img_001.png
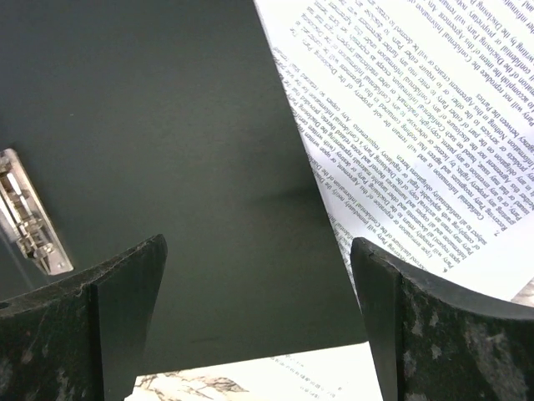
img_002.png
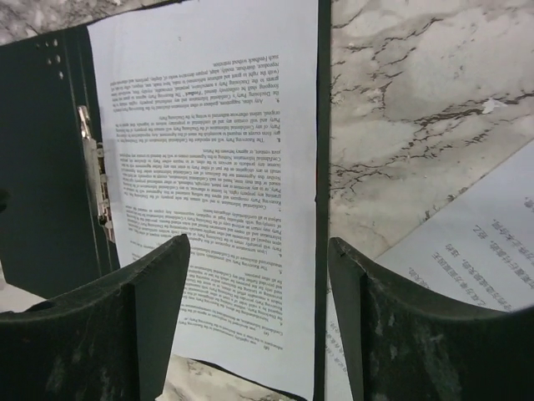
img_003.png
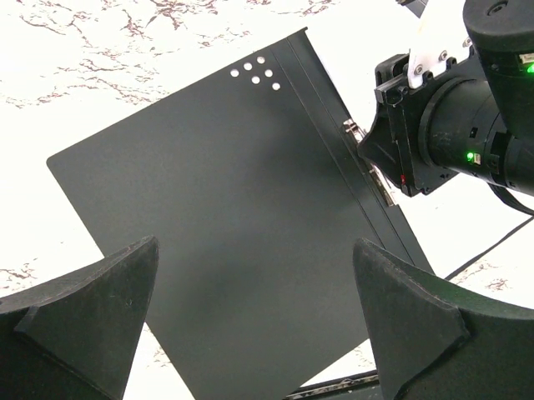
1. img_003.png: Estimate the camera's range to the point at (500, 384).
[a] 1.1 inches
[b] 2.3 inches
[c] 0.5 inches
b
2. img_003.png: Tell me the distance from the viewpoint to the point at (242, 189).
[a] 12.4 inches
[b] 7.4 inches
a
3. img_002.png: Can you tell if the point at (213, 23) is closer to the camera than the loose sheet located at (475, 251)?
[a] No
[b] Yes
a
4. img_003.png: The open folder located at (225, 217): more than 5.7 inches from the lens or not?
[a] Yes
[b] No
a
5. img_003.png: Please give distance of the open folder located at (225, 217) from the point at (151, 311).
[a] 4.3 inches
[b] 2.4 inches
a
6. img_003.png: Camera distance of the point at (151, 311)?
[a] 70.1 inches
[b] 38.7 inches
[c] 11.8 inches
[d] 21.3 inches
c
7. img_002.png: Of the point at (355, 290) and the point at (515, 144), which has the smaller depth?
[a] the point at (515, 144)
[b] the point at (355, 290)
b
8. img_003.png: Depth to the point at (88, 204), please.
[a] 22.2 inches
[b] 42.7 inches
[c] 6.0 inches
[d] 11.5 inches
d
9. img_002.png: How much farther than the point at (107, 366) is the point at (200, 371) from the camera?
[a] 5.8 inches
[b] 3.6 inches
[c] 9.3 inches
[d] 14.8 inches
c
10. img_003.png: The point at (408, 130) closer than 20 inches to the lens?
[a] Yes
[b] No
a
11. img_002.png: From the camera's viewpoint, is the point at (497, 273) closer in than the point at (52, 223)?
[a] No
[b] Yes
b
